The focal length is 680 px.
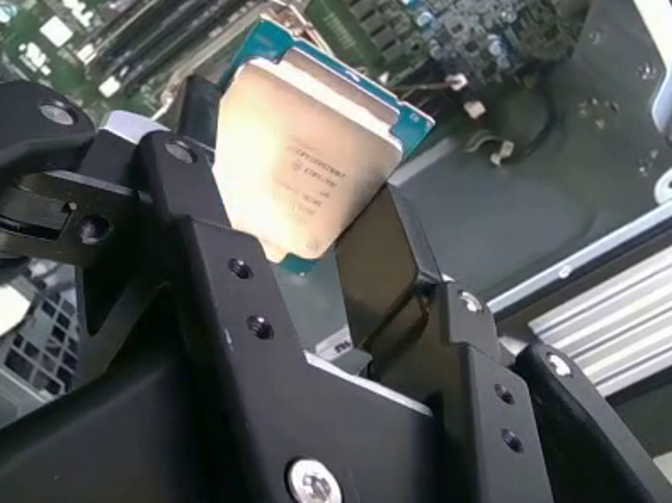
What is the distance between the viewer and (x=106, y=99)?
0.363m

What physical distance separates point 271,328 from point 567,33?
1.127 ft

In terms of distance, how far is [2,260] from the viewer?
0.102m

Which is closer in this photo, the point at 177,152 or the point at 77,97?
the point at 177,152

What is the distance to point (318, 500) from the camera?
0.213 ft

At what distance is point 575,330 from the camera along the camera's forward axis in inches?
20.93

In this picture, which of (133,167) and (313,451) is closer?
(313,451)

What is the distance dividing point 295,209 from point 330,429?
85 millimetres

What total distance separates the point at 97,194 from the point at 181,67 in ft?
0.900

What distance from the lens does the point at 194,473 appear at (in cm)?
6.9

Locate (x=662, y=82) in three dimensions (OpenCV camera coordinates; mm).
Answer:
(117, -61, 249)

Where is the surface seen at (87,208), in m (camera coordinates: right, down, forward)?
(-0.039, -0.007, 0.103)

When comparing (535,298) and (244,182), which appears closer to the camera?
(244,182)

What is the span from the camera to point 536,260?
0.284 meters

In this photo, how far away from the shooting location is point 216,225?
0.093 metres

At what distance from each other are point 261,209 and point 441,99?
0.254 m

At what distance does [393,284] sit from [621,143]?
21.0 centimetres

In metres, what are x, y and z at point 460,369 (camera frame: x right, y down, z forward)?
(0.017, 0.016, 0.098)

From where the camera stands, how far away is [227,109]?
0.141m

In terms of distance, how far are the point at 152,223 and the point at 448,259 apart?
0.243 m

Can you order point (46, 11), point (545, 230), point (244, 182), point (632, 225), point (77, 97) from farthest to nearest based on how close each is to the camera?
point (77, 97), point (46, 11), point (545, 230), point (632, 225), point (244, 182)

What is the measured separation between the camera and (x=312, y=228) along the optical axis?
6.13 inches

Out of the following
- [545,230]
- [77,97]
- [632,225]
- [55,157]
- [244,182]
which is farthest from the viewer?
[77,97]
